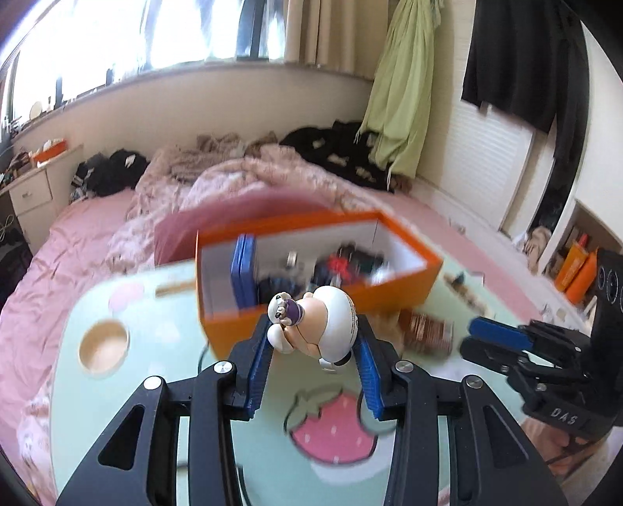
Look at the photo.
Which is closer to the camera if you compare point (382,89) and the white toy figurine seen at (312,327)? The white toy figurine seen at (312,327).
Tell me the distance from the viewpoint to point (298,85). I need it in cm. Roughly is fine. 113cm.
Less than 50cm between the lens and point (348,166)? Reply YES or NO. NO.
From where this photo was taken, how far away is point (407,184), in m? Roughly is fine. 1.18m.
